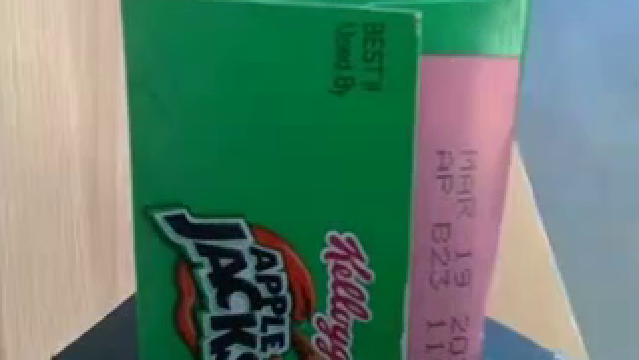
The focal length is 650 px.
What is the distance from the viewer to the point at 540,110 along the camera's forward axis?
1.524 metres

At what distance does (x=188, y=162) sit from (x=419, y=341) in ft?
0.101

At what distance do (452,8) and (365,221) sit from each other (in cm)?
2.2

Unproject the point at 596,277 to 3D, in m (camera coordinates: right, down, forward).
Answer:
(0.550, 0.198, 1.386)

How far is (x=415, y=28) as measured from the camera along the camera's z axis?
0.064 meters

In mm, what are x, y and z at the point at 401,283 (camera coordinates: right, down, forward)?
(8, 11, 68)

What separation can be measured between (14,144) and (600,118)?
4.964 feet

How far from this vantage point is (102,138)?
23.0cm

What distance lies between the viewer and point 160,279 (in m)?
0.067

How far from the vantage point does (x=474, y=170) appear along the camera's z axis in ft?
0.224

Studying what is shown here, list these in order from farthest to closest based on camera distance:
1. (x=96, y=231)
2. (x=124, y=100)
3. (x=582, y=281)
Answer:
(x=582, y=281) → (x=124, y=100) → (x=96, y=231)

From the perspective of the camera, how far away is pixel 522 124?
1.499 m

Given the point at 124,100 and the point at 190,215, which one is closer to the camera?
the point at 190,215

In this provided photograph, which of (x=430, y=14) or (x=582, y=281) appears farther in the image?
(x=582, y=281)

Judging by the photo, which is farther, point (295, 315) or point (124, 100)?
point (124, 100)

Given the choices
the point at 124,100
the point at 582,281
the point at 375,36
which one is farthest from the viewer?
the point at 582,281

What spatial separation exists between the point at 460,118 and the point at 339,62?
0.013 meters

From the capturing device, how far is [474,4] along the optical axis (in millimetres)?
65

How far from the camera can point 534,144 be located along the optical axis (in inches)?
58.43

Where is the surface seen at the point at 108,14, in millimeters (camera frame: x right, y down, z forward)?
(-84, -66, 250)

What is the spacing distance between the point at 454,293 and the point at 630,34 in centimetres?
177.5

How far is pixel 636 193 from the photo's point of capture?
4.865 feet
